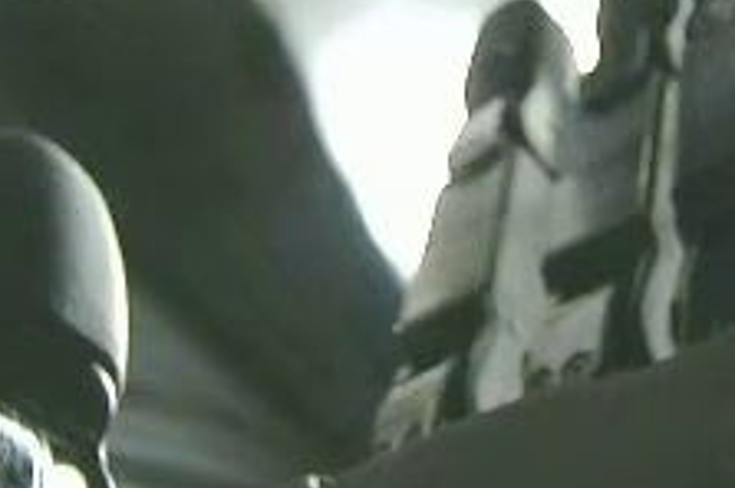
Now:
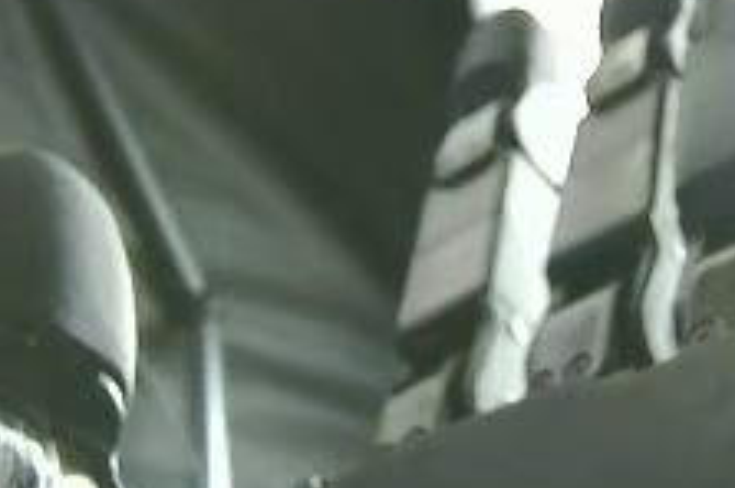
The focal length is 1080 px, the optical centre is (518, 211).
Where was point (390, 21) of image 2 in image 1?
[232, 128]
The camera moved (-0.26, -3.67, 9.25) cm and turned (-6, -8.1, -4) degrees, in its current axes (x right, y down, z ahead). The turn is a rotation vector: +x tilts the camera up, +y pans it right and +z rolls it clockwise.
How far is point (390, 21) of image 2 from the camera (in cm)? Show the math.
In image 1: (232, 128)
Lens distortion: small
With the camera's turn undone = (232, 128) rotated by (6, 8.1, 4) degrees = (398, 2)
Parallax in y = 2 - 21 = -19 px
Pixels from centre = 2 - 211 = -209 px
Depth = (focal length · move down - pixels from centre · move ahead) / parallax = (1080 · (-3.67) - (-209) · 9.25) / (-19) = (-3963.6 - (-1933.25)) / (-19) = -2030.35 / (-19) = 106.9 cm
